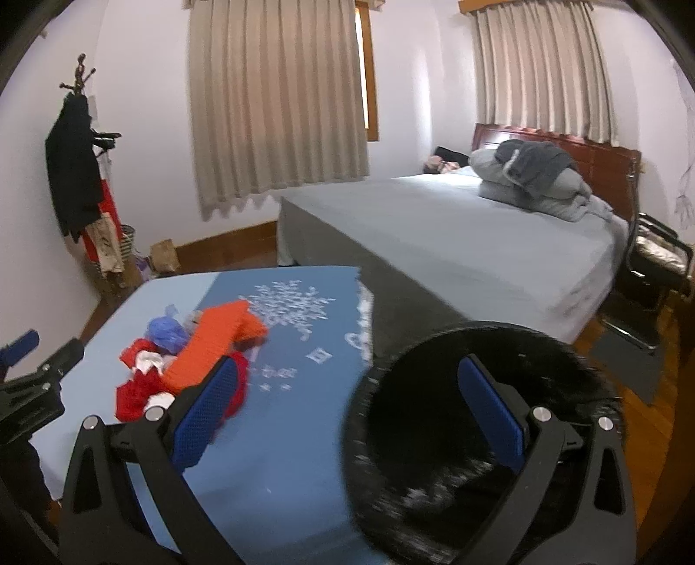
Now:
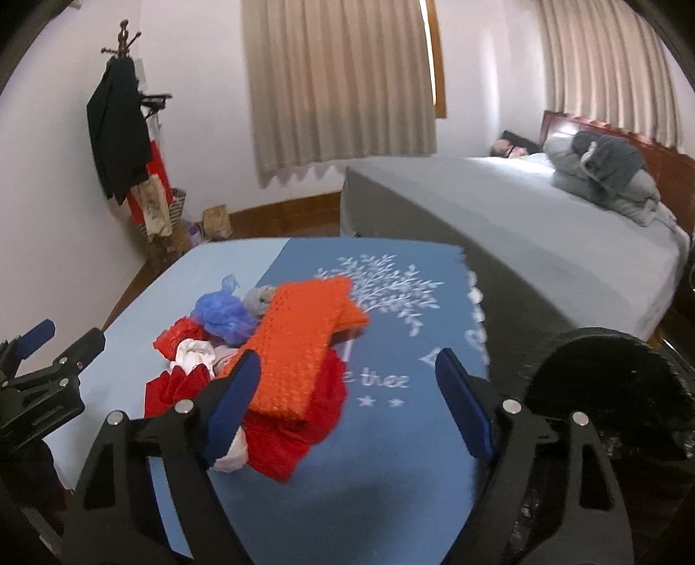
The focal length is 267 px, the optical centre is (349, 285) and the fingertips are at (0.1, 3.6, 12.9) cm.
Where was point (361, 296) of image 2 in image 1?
[268, 314]
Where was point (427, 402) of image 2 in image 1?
[307, 385]
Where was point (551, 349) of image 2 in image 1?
[417, 341]
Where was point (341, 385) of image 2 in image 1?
[246, 377]
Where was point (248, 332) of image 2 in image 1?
[183, 343]
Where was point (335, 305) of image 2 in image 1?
[237, 321]
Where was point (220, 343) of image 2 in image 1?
[165, 353]
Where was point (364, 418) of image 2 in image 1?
[263, 399]
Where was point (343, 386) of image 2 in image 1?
[248, 378]
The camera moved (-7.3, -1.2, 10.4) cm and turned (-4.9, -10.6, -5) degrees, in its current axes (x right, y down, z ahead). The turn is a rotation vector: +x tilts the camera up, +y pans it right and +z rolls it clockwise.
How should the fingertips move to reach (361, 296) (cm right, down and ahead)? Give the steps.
Same point in image 1: (268, 314)
Lens distortion: too large to triangulate
Estimated depth ≈ 35.9 cm
Right of the camera = (x - centre x) · depth / focal length = (361 - 349) · 35.9 / 267 = 1.6 cm
Down from the camera = (y - centre y) · depth / focal length = (296 - 285) · 35.9 / 267 = 1.5 cm
From the fingertips = (right, down, depth) - fingertips = (1.6, 1.5, 35.9) - (0.1, 3.6, 12.9) = (1.5, -2.1, 23.0) cm
Is that point where the fingertips would close? no
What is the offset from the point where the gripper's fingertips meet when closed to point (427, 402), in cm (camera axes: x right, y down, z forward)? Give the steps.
Same point in image 1: (307, 385)
Lens distortion: too large to triangulate
Estimated depth ≈ 22.0 cm
Right of the camera ≈ 7.2 cm
Down from the camera ≈ 10.7 cm
From the fingertips = (right, down, depth) - fingertips = (7.2, 10.7, 22.0) - (0.1, 3.6, 12.9) = (7.1, 7.1, 9.1) cm
Is that point where the fingertips would close? no
